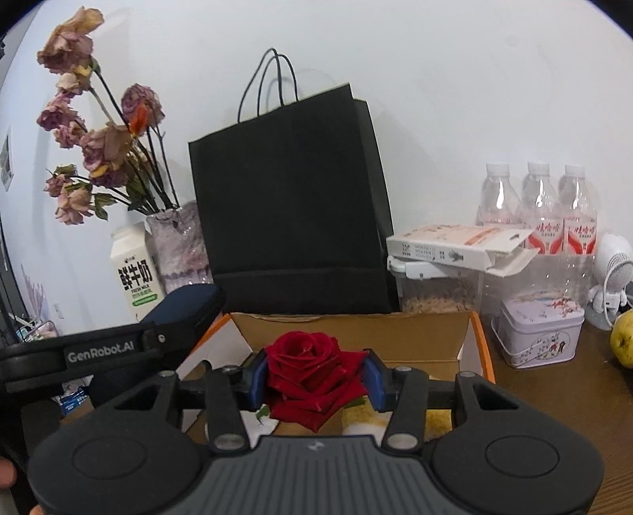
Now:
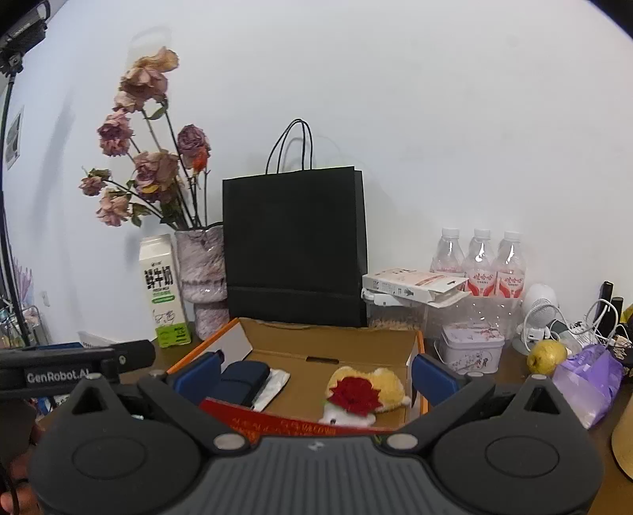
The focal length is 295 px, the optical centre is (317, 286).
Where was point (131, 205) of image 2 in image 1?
[94, 196]
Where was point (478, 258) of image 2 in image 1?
[538, 202]
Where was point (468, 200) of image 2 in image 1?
[513, 126]
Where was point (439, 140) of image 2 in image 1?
[461, 54]
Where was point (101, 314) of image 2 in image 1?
[108, 321]
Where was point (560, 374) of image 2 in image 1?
out of view
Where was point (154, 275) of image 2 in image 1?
[130, 273]
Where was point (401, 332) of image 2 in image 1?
[449, 315]
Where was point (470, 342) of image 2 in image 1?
[544, 321]
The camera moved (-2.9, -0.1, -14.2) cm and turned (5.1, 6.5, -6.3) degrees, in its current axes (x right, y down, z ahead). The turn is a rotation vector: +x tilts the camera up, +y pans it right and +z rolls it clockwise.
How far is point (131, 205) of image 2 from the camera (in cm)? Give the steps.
Same point in image 1: (94, 196)
Lens distortion: too large to triangulate
Depth by eye ~ 48.3 cm
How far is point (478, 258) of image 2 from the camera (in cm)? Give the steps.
Same point in image 1: (538, 202)
Lens distortion: too large to triangulate
Depth by eye ~ 47.8 cm
